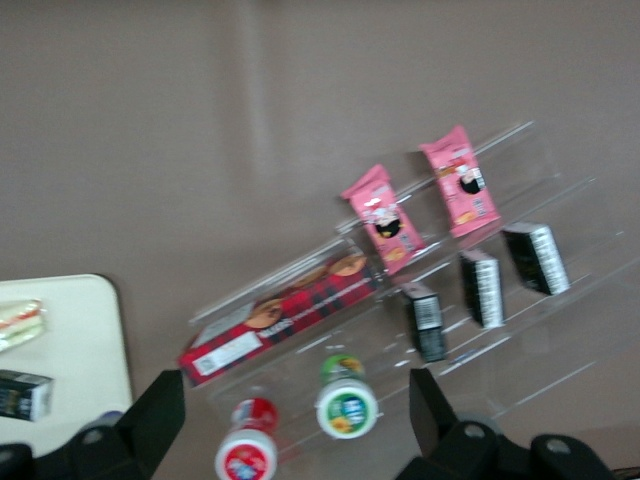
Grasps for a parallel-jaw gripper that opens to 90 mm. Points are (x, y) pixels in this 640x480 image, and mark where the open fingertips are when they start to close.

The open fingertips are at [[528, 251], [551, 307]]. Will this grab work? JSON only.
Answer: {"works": false, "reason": "finger_hits_object"}

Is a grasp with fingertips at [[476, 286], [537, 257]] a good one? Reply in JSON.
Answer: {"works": false, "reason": "finger_hits_object"}

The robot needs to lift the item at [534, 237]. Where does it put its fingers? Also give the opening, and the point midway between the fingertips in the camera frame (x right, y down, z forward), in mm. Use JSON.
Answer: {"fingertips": [[526, 216], [534, 297]], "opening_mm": 90, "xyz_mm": [225, 18, 418]}

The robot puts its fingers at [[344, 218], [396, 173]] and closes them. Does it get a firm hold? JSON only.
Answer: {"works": true}

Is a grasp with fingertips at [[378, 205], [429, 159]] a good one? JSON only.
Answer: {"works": false, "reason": "finger_hits_object"}

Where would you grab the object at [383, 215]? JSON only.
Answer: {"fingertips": [[339, 212], [408, 204]]}

